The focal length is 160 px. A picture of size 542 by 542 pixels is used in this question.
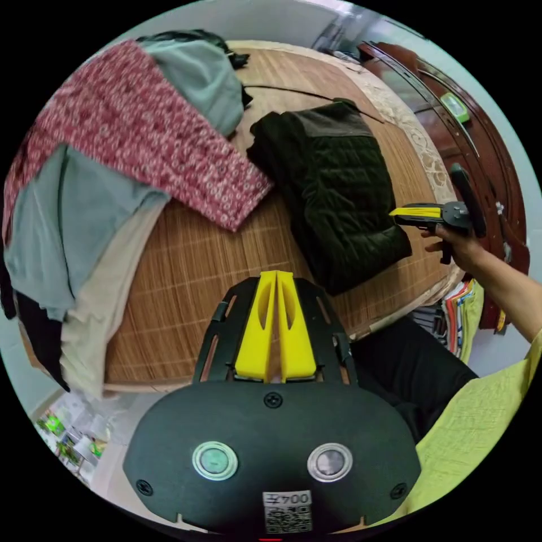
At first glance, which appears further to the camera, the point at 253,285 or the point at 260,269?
the point at 260,269

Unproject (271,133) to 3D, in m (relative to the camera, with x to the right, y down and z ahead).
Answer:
(-0.002, -0.230, 0.196)

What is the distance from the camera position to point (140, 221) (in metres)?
0.196

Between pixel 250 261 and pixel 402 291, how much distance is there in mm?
393

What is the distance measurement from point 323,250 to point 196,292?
201 mm

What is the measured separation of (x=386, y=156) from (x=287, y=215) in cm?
44.6

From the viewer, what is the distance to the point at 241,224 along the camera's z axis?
0.829 ft

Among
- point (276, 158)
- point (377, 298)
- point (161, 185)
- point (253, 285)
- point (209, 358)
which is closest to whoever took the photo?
point (209, 358)

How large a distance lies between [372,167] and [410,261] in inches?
11.24

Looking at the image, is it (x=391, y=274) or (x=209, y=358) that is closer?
(x=209, y=358)

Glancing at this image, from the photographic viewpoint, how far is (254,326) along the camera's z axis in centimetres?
7.9

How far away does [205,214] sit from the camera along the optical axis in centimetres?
22.5

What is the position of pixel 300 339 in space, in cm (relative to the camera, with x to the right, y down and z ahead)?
(1.3, 3.1, 7.4)

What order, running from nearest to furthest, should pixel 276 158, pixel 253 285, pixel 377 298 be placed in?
pixel 253 285 → pixel 276 158 → pixel 377 298

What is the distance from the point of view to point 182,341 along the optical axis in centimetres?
22.5

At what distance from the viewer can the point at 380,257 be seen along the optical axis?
229 millimetres

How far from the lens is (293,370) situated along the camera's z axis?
0.200 feet

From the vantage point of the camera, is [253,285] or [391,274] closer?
[253,285]

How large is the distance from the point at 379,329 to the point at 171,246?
47.0cm

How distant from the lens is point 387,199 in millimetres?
245

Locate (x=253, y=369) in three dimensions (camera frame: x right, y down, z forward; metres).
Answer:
(-0.008, 0.040, 0.061)

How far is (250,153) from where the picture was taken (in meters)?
0.246

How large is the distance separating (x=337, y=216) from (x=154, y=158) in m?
0.286
